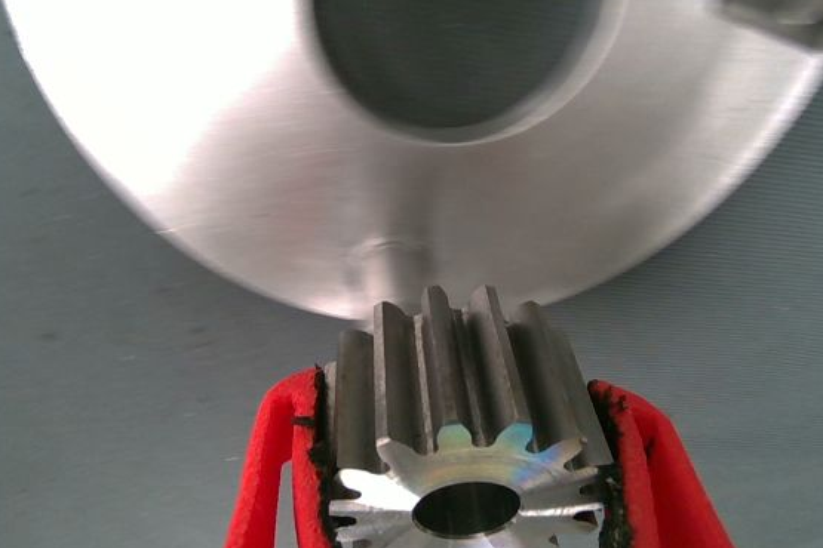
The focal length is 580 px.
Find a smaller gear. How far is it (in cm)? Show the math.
Pixel: (469, 445)
Edge pixels: (331, 434), (599, 428)
Apparent span = sqrt((599 - 331)^2 + (434 - 428)^2) = 268 px
Actual span: about 3.6 cm
Distance = focal length * actual span / apparent span = 580 * 3.6 / 268 = 7.8 cm
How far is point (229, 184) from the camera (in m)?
0.102
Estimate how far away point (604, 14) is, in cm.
10.5
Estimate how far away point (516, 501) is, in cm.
8.1
